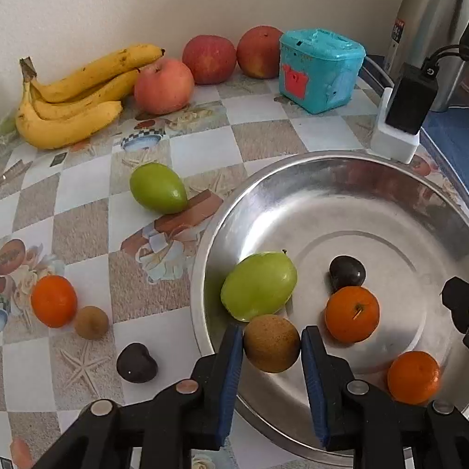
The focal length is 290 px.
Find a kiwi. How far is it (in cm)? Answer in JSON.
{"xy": [269, 336], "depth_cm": 11.5}
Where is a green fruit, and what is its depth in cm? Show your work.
Position in the image: (259, 286)
Endpoints: (228, 310), (290, 260)
Apparent span = √((290 − 228)² + (310 − 260)²) = 80 px
Physical span ≈ 5.0 cm
Depth = focal length × physical span ÷ apparent span = 290 × 5.0 ÷ 80 = 18.1 cm
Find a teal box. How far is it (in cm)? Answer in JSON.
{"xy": [319, 63], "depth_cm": 24.2}
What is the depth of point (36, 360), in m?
0.168
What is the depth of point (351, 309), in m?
0.171
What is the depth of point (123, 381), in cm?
17.1
